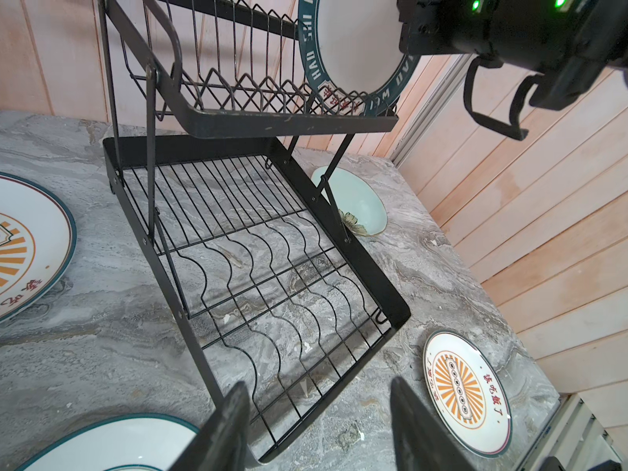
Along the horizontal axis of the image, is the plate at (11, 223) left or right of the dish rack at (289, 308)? left
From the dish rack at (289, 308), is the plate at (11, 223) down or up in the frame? up
